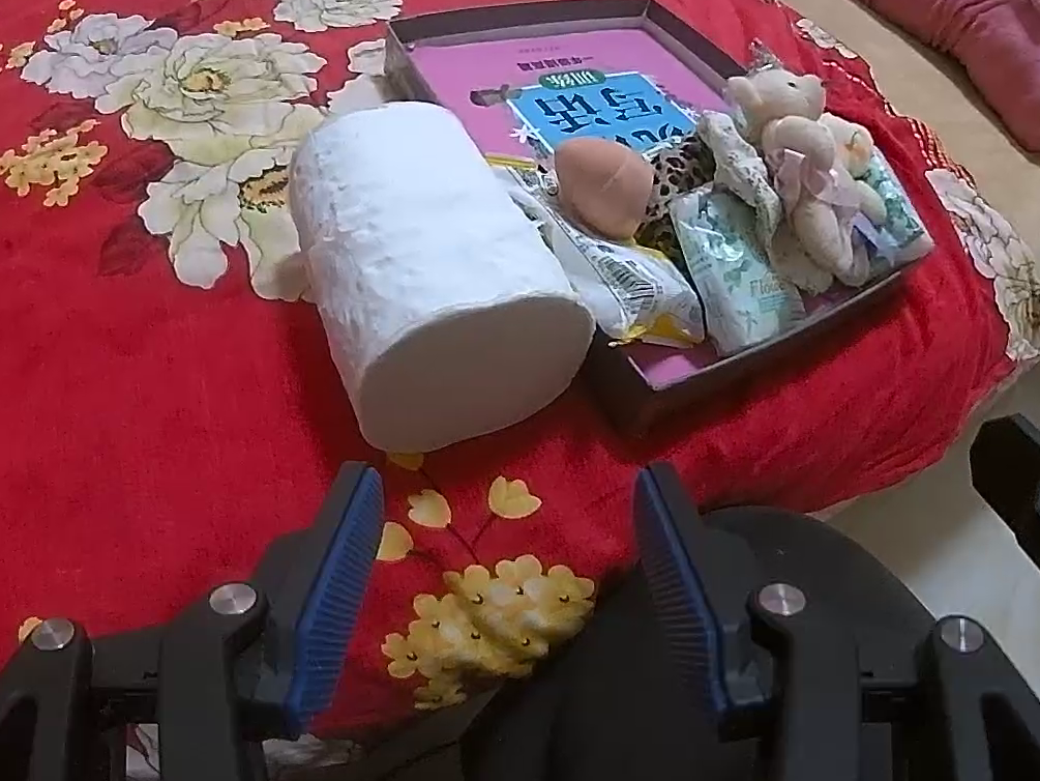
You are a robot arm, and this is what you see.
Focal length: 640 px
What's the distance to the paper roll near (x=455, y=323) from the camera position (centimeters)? Estimated at 19.8 centimeters.
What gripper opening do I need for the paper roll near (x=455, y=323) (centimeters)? I'd estimate 8.2 centimeters.
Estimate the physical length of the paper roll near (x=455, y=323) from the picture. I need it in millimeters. close to 143 millimeters
